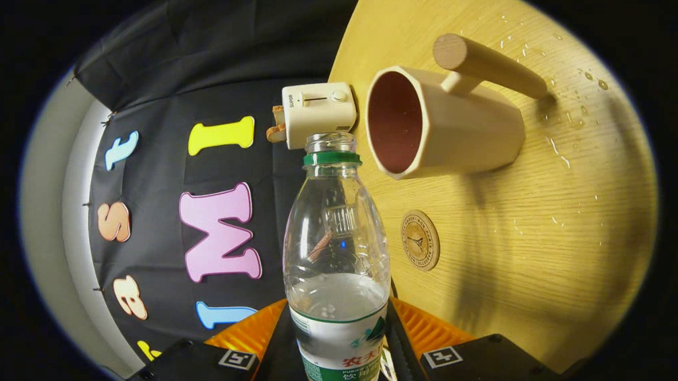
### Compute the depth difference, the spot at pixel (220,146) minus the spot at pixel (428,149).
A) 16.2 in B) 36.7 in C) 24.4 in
C

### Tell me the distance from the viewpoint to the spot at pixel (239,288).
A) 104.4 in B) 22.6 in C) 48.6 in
B

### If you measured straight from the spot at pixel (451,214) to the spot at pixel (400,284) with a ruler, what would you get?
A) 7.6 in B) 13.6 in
A

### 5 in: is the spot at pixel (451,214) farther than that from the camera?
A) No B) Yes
B

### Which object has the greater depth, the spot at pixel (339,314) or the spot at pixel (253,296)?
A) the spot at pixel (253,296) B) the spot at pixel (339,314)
A

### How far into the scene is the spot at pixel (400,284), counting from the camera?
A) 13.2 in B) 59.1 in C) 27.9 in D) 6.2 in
A

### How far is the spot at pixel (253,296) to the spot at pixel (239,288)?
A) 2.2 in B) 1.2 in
A

